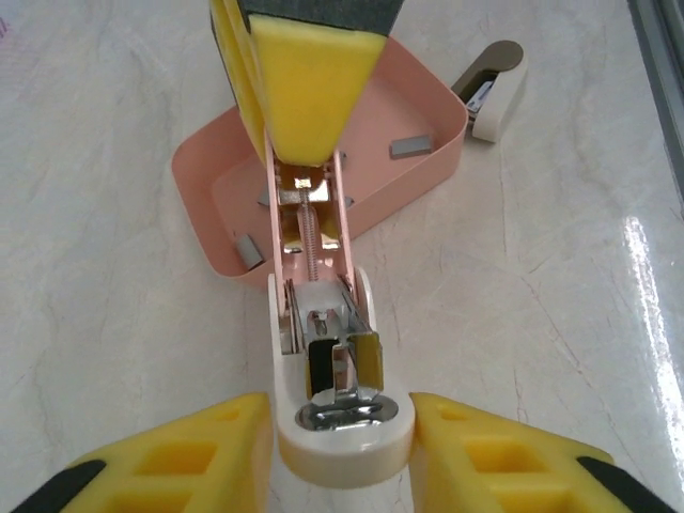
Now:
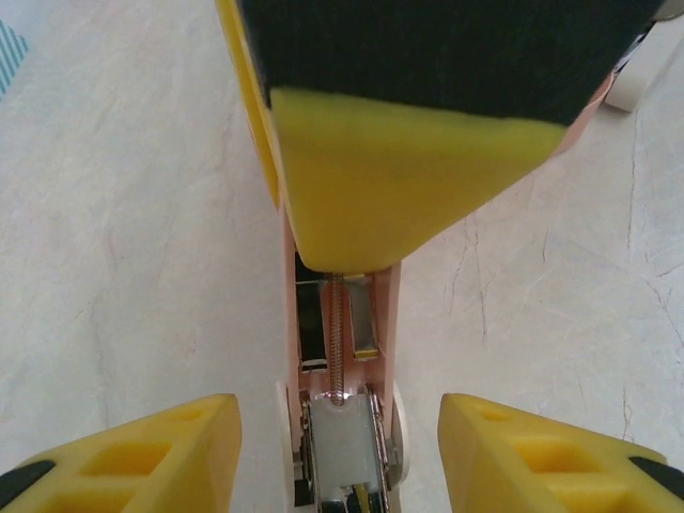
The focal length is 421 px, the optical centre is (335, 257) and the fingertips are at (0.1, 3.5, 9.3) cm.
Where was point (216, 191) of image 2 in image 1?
[152, 245]
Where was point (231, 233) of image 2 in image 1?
[168, 281]
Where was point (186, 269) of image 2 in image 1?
[128, 320]
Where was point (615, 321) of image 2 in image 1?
[501, 314]
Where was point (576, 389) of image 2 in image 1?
[477, 376]
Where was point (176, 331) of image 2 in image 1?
[122, 381]
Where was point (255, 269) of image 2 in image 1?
[194, 311]
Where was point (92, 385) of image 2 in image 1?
[38, 448]
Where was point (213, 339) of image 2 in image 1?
[158, 382]
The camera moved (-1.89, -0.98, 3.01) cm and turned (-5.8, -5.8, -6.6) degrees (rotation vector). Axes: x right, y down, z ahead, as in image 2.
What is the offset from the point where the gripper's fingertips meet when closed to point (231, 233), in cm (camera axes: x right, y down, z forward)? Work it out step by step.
In image 1: (168, 281)
Lens distortion: small
Corrected for the turn = (168, 281) rotated by (5.8, 5.8, 6.6) degrees = (216, 222)
Disparity in x = 216 - 231 = -15 px
Pixels from centre = 216 - 335 = -119 px
Depth = (focal length * move right - pixels from centre * move ahead) / disparity = (421 * (-1.89) - (-119) * 3.01) / (-15) = (-795.69 - (-358.19)) / (-15) = -437.5 / (-15) = 29.2 cm
Right of the camera = (x - centre x) * depth / focal length = (231 - 335) * 29.2 / 421 = -7.2 cm
Down from the camera = (y - centre y) * depth / focal length = (233 - 257) * 29.2 / 421 = -1.7 cm
From the fingertips = (right, down, depth) - fingertips = (-7.2, -1.7, 29.2) - (0.1, 3.5, 9.3) = (-7.3, -5.2, 19.9) cm
Would closing now pinch that exact spot? no
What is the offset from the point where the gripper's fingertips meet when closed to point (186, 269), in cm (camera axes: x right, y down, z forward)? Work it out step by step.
In image 1: (128, 320)
Lens distortion: small
Corrected for the turn = (128, 320) rotated by (5.8, 5.8, 6.6) degrees = (177, 255)
Disparity in y = 255 - 269 = -14 px
Pixels from centre = 255 - 257 = -2 px
Depth = (focal length * move down - pixels from centre * move ahead) / disparity = (421 * (-0.98) - (-2) * 3.01) / (-14) = (-412.58 - (-6.02)) / (-14) = -406.56 / (-14) = 29.0 cm
Right of the camera = (x - centre x) * depth / focal length = (186 - 335) * 29.0 / 421 = -10.3 cm
Down from the camera = (y - centre y) * depth / focal length = (269 - 257) * 29.0 / 421 = 0.8 cm
From the fingertips = (right, down, depth) - fingertips = (-10.3, 0.8, 29.0) - (0.1, 3.5, 9.3) = (-10.4, -2.7, 19.7) cm
Would closing now pinch that exact spot? no
